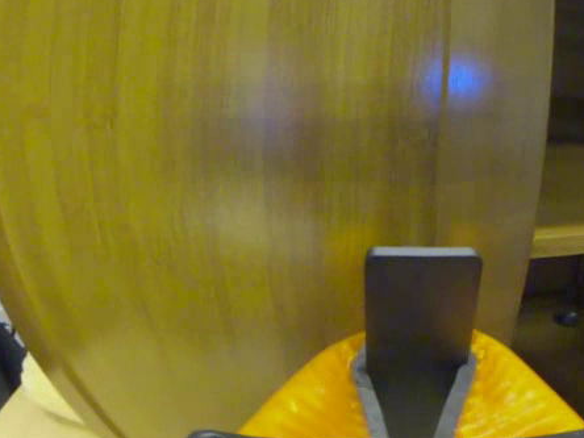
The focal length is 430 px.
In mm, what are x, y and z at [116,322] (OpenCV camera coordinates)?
(-92, 63, 198)

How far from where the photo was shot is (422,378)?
117mm

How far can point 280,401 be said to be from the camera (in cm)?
10.8

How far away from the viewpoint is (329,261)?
15.9 centimetres

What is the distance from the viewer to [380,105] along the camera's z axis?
13.3 centimetres

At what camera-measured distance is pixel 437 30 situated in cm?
11.8

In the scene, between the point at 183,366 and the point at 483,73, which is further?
the point at 183,366

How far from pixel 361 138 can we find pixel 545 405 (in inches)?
4.32

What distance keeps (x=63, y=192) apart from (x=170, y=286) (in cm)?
6.6

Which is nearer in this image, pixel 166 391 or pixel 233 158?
pixel 233 158

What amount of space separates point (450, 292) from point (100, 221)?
144 mm

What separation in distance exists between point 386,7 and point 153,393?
0.248m

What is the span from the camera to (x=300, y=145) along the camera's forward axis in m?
0.144

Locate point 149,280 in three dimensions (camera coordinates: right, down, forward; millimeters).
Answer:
(-65, 33, 181)

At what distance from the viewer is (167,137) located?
152 millimetres

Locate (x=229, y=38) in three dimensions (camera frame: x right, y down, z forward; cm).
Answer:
(-2.5, -6.9, 13.3)

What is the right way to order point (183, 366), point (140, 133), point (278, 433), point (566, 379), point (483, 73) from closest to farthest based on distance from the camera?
point (278, 433), point (483, 73), point (140, 133), point (183, 366), point (566, 379)

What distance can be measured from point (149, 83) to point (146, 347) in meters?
0.144

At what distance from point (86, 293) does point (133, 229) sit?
0.060m

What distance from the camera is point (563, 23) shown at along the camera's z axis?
0.403 meters

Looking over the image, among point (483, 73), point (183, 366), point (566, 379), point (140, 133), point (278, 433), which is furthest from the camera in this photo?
point (566, 379)

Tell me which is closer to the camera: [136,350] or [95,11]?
[95,11]

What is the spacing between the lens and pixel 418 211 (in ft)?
0.473
